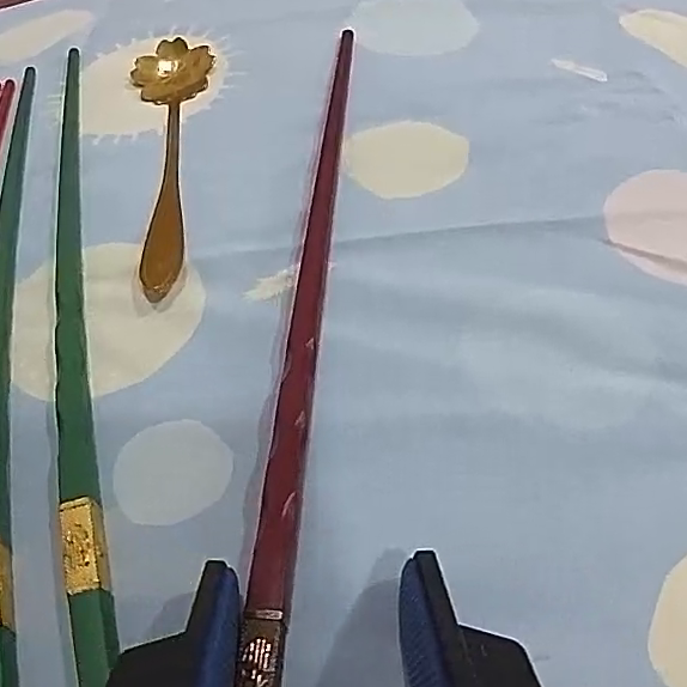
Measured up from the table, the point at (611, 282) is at 0 mm.
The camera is 125 mm above the table.
